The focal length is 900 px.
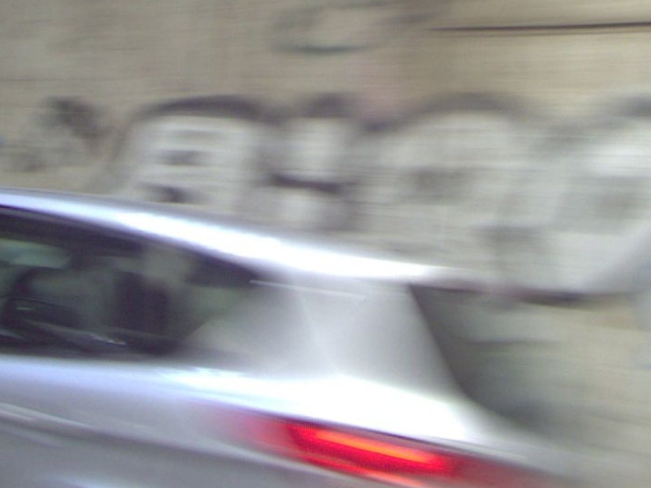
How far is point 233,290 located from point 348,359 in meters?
0.35

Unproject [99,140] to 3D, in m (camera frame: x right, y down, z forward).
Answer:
(-1.42, -0.62, 5.59)

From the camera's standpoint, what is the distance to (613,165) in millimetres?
4181

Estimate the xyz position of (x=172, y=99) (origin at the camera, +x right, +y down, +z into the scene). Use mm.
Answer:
(-914, -825, 5337)

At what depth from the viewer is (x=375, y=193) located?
4675 mm

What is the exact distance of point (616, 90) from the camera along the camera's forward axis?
13.8 ft

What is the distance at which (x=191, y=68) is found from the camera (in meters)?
5.29

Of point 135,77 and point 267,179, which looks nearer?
point 267,179

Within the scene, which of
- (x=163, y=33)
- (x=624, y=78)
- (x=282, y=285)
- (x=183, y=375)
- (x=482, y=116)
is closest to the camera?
(x=282, y=285)

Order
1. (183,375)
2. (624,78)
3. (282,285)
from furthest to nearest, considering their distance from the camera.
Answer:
(624,78)
(183,375)
(282,285)

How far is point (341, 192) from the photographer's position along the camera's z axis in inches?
186

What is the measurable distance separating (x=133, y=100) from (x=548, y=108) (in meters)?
2.52

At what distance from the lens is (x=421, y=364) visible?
2039 mm

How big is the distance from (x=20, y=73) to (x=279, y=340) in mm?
4487

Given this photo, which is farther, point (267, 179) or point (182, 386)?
point (267, 179)

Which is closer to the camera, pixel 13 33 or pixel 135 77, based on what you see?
pixel 135 77

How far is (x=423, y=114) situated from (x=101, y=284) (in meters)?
2.60

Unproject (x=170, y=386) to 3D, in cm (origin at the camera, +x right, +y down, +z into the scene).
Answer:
(-65, 57, 370)

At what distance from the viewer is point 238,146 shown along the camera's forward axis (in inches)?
201

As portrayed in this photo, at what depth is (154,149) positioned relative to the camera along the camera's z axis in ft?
17.7

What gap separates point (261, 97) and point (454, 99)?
1144 millimetres

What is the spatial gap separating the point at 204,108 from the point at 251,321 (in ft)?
11.0

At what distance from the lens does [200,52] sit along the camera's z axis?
5.28 metres
